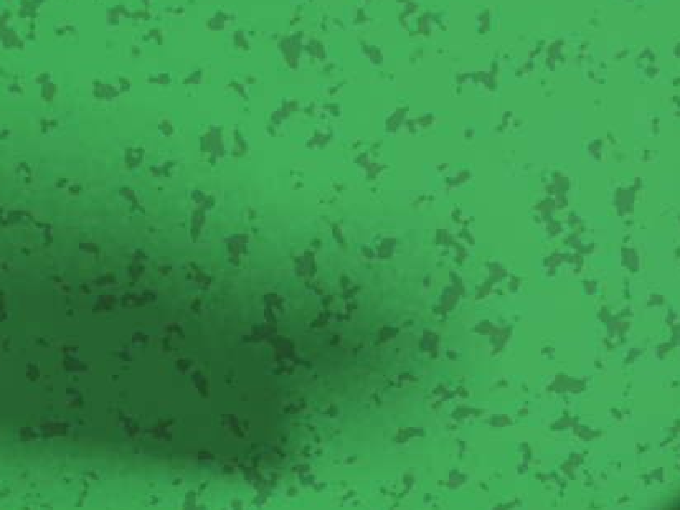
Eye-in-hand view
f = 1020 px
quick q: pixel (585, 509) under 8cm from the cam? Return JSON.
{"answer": false}
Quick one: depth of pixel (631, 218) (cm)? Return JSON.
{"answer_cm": 15.5}
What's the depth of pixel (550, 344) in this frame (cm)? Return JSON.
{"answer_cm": 16.1}
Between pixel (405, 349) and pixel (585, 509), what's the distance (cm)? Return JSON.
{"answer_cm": 4.3}
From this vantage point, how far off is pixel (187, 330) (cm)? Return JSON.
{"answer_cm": 15.9}
